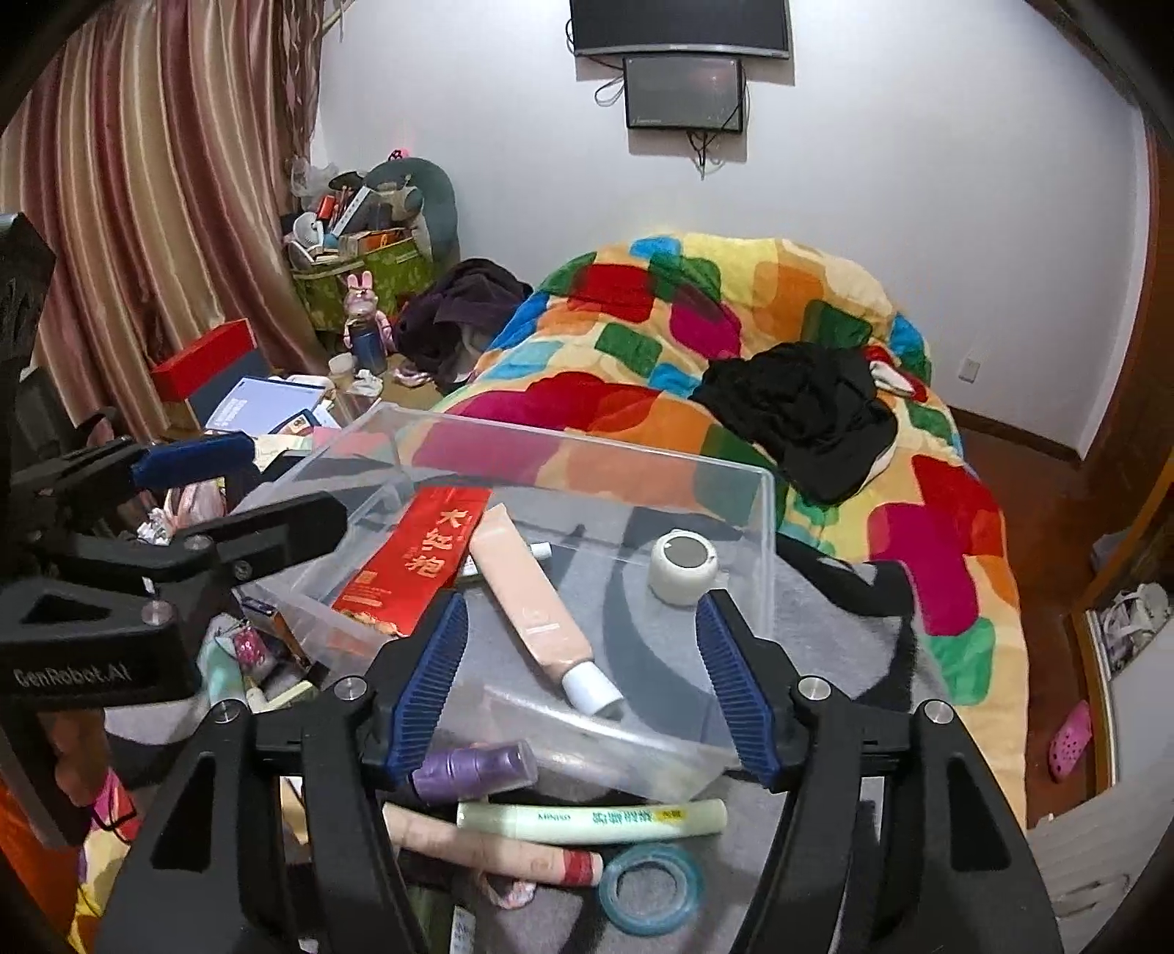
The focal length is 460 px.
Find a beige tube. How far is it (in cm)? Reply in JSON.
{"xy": [507, 564], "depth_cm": 24.3}
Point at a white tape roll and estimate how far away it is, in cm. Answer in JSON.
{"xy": [682, 568], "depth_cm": 23.6}
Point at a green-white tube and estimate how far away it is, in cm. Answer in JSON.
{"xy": [527, 823], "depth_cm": 13.5}
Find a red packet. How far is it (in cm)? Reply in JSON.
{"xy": [389, 594], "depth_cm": 21.6}
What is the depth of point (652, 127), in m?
1.161
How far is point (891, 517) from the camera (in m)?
0.430
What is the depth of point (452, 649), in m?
0.101
